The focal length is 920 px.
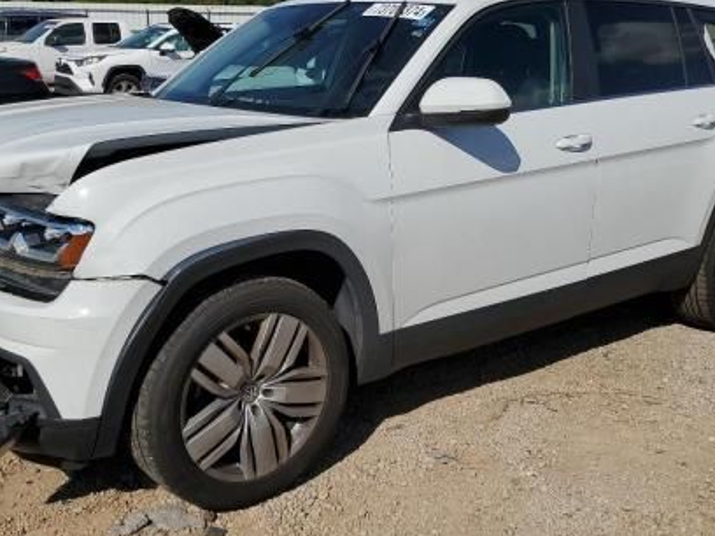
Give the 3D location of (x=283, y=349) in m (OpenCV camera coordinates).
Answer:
(-0.26, 0.28, 3.19)

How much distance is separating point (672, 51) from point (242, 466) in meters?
2.99

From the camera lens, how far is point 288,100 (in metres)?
3.71

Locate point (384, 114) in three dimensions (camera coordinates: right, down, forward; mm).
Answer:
(101, -575, 3423)

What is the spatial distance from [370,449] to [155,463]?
42.4 inches

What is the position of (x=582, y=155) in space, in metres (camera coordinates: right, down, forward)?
(0.97, -0.49, 3.98)

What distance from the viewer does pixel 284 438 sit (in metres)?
3.32

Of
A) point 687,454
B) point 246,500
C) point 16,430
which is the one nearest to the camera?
point 16,430

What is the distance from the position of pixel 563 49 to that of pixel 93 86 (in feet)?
46.9

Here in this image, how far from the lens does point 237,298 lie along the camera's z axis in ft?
9.93

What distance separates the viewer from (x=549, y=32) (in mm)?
4058

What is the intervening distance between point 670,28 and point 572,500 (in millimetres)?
2499

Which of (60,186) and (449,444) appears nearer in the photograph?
(60,186)

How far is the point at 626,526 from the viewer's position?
130 inches

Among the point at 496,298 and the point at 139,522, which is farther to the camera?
the point at 496,298

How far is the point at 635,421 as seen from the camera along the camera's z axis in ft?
13.6

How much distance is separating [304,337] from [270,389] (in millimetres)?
218

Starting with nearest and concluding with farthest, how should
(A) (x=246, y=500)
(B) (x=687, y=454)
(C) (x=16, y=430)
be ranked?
1. (C) (x=16, y=430)
2. (A) (x=246, y=500)
3. (B) (x=687, y=454)

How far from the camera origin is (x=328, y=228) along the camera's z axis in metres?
3.20

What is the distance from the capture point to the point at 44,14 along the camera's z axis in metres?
24.0

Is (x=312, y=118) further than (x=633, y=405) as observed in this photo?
No

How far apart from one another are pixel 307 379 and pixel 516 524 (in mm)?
901

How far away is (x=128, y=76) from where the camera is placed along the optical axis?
17563 mm
